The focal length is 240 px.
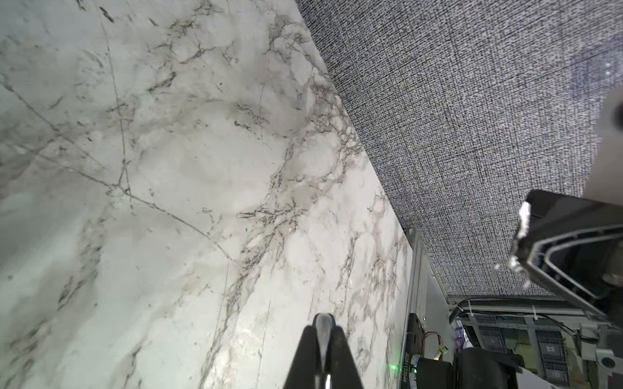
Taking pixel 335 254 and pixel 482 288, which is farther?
pixel 482 288

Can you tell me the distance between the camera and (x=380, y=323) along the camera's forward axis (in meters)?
0.362

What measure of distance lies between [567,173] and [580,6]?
241 mm

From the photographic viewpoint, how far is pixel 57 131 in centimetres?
14.0

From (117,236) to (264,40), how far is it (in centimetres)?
25.3

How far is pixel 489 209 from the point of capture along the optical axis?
49.4 cm

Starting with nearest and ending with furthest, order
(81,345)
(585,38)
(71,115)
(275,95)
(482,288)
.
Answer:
(81,345), (71,115), (275,95), (585,38), (482,288)

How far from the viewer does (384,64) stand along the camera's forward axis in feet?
1.401

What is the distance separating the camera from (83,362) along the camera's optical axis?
0.409 ft

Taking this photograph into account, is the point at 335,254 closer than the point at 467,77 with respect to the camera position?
Yes

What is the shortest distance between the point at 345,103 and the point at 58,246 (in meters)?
0.467

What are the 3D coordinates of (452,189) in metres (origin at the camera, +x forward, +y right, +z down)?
(0.503, 0.309, -0.010)

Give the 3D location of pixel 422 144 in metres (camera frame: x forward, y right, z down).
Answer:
(0.476, 0.229, -0.094)

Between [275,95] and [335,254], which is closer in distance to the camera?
[275,95]

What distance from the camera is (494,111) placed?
396mm

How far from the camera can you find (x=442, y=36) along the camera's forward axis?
37.4 cm

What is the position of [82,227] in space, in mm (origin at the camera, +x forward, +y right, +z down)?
(137, -128, 18)

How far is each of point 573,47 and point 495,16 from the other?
0.365 ft

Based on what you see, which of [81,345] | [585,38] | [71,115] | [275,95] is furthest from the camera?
[585,38]

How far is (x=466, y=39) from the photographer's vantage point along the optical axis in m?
0.364

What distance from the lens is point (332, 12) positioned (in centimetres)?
41.8

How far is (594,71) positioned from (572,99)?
0.036 m

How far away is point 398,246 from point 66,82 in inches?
19.68
